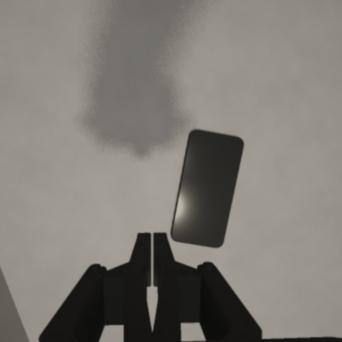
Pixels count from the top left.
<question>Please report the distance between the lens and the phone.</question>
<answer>That's 33.0 centimetres.</answer>
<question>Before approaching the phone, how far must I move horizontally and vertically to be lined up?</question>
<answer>Move 7.0 centimetres to the right and 0.2 centimetres up to align with the phone.</answer>
